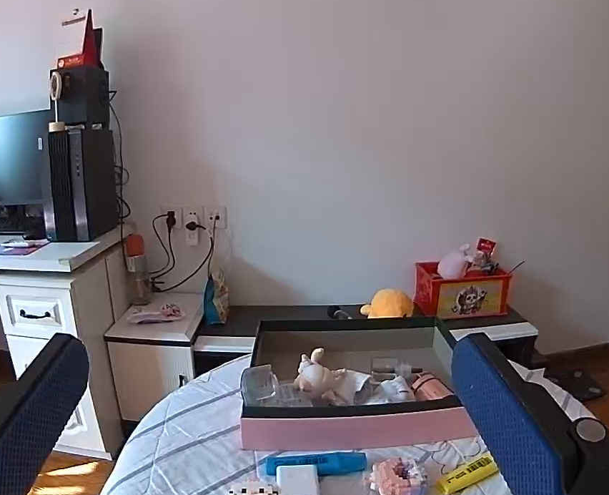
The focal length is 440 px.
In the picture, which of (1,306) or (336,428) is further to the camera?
(1,306)

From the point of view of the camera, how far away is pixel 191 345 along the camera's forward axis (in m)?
1.355

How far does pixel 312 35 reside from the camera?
1.527m

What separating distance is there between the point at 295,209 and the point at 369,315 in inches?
19.10

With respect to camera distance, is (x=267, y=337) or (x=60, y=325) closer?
(x=267, y=337)

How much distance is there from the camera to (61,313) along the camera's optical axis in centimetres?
114.1

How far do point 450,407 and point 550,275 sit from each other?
1.628 m

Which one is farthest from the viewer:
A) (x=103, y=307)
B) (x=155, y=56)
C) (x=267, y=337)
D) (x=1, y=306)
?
(x=155, y=56)

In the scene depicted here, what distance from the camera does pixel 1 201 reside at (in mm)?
1440

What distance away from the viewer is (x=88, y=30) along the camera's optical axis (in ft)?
4.096

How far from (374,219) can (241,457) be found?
4.358 ft

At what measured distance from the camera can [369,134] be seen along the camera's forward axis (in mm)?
1614

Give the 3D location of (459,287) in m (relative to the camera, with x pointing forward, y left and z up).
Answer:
(1.521, -0.559, -0.149)

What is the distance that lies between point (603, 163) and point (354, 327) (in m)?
1.731

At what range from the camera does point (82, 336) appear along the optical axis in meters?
1.191

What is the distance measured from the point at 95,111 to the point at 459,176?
1.389 m

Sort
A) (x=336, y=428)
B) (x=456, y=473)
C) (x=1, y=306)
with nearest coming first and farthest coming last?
1. (x=456, y=473)
2. (x=336, y=428)
3. (x=1, y=306)

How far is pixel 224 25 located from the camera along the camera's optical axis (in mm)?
1502

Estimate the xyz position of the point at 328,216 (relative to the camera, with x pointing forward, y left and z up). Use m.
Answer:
(1.669, -0.091, 0.117)

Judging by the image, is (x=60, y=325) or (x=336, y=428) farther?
(x=60, y=325)

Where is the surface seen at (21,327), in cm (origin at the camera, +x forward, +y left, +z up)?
(115.0, 87.0, -26.8)

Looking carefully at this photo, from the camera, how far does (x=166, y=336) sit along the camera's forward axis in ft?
4.423

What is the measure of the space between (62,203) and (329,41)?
3.694ft
